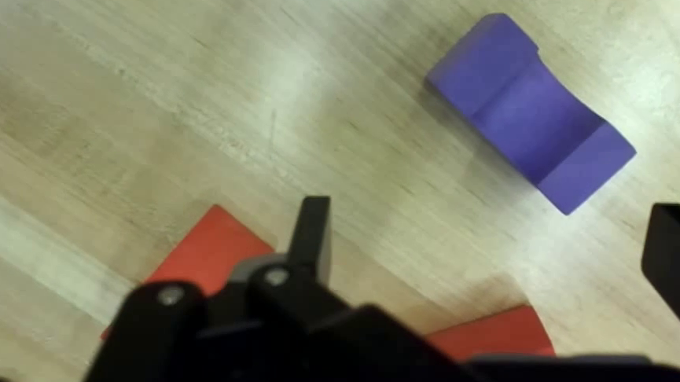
> Tell me how long the purple notched block is, end to end. Answer in mm. Roughly is fine. Spell it out.
Eighty millimetres
> What does the purple notched block measure across, in mm? Roughly is fine. Spell it out.
Thirty-six millimetres
